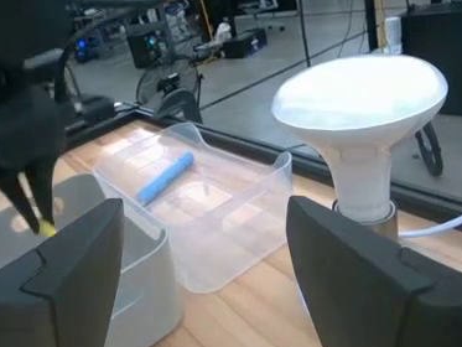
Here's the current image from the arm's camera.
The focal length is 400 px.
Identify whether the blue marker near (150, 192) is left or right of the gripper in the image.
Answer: Left
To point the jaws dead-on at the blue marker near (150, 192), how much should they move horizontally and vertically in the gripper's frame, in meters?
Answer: 0.040 meters to the left; 0.186 meters down
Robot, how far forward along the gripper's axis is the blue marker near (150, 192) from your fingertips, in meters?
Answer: ~0.369 meters
